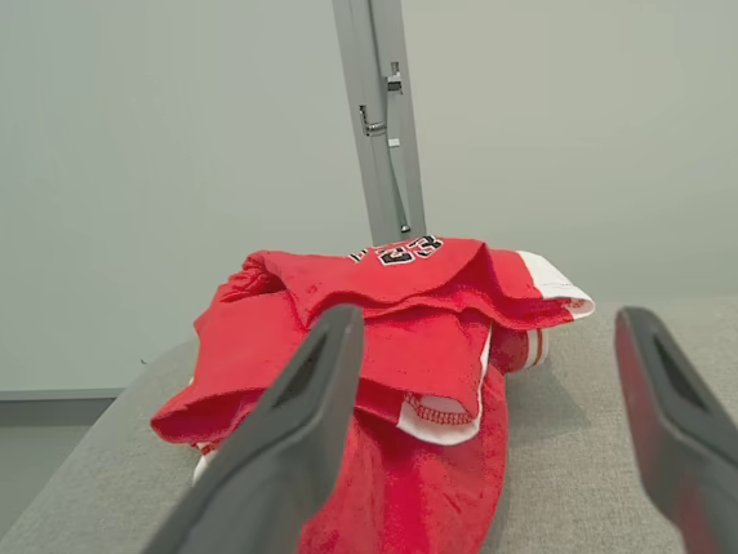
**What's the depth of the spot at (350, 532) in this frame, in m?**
0.20

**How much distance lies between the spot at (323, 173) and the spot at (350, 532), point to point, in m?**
0.55

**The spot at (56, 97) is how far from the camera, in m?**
0.72

